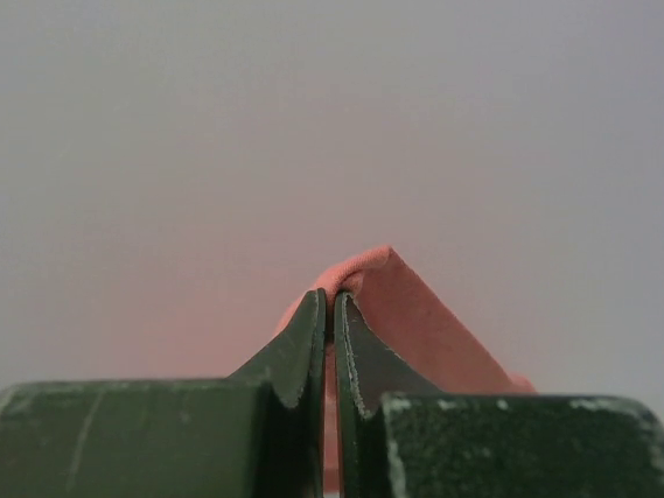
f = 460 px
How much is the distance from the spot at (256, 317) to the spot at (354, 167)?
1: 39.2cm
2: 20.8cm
2
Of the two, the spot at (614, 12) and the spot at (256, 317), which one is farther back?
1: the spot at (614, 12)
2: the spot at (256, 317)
2
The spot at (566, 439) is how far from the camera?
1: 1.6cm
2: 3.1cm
2
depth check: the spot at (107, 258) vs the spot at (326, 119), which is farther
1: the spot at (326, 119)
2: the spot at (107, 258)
2
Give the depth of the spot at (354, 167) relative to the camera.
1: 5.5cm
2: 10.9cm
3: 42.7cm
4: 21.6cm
3
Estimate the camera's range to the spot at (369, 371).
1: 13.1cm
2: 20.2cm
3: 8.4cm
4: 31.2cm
3
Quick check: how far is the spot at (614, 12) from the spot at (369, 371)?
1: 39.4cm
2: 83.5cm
1
